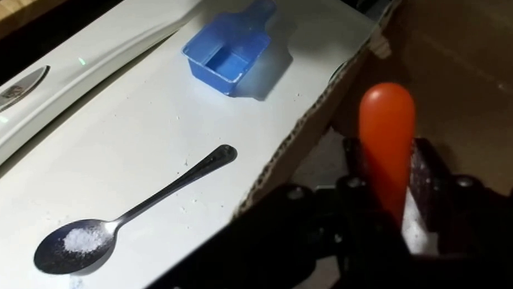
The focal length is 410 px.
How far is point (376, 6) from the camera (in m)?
1.922
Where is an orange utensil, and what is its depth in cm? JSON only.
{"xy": [386, 111], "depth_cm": 15.1}
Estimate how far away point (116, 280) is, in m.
0.321
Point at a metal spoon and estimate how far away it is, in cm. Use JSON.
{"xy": [56, 260], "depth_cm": 31.0}
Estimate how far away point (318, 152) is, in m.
0.267
